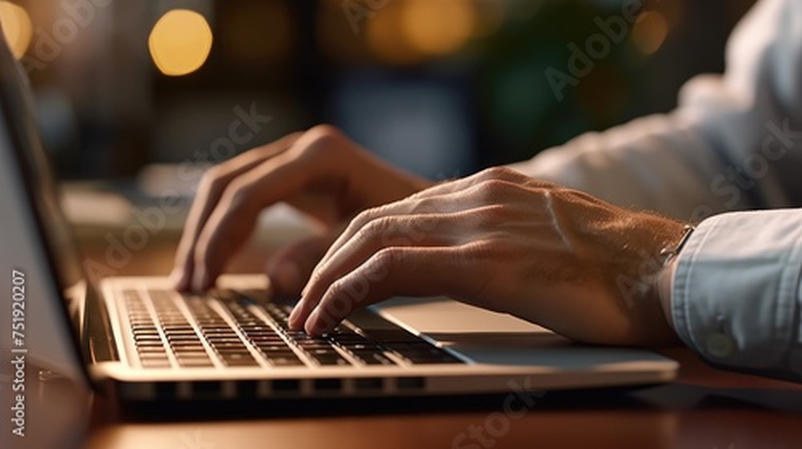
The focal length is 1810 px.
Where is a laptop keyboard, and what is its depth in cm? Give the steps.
Location: (260, 335)
Endpoints: (132, 323), (462, 361)
Size in the image = √((462 − 132)² + (361 − 323)²) = 332 px
Actual size ≈ 14.0 cm
Depth = focal length × actual size / size in the image = 1810 × 14.0 / 332 = 76.3 cm
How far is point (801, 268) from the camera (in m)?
0.711
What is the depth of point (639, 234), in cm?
76.8
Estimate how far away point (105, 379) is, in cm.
67.6
